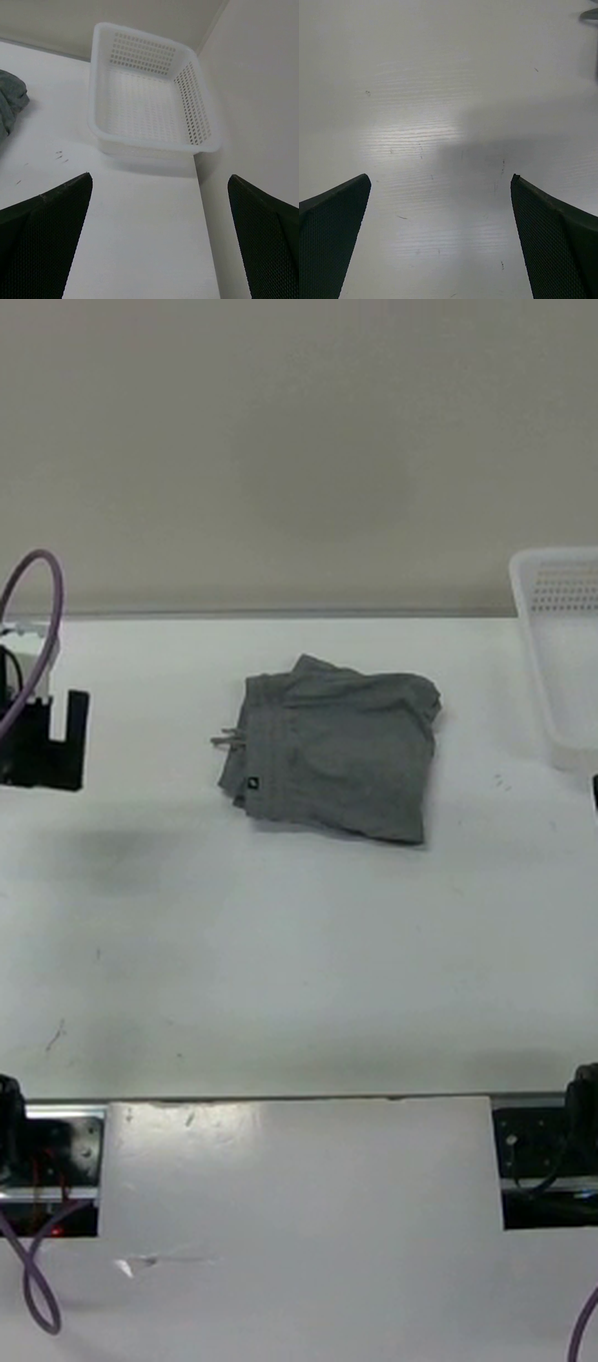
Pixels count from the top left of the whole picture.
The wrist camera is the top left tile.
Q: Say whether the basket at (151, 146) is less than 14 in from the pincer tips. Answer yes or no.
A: Yes
